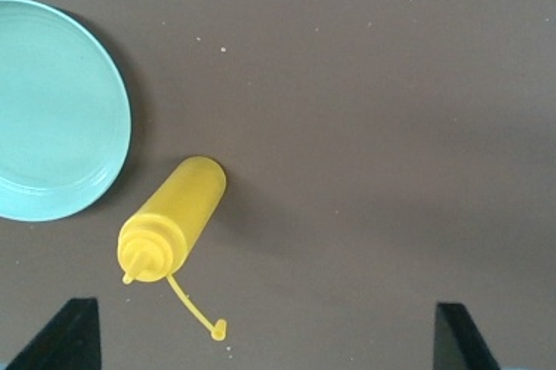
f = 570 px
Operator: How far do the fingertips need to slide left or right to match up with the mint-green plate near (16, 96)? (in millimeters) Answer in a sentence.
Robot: The horizontal offset in the image from the tool tip to the mint-green plate is 246 millimeters left.
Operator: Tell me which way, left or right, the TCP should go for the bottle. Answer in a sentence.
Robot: To grasp the bottle, the jaws have to slide left.
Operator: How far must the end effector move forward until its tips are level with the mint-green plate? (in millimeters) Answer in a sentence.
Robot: The remaining forward travel before the fingers are even with the mint-green plate is 348 millimeters.
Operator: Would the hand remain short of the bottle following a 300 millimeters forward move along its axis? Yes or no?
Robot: no
